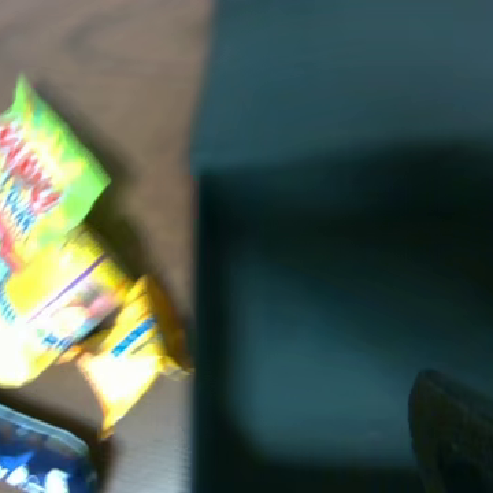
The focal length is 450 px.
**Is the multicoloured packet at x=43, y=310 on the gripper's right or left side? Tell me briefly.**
The multicoloured packet at x=43, y=310? left.

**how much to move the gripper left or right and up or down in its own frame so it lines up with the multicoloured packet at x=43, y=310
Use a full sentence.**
It's 8.1 cm to the left and 6.6 cm down in the gripper's frame.

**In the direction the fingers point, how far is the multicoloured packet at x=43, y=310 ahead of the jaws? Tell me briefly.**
13.9 cm more.

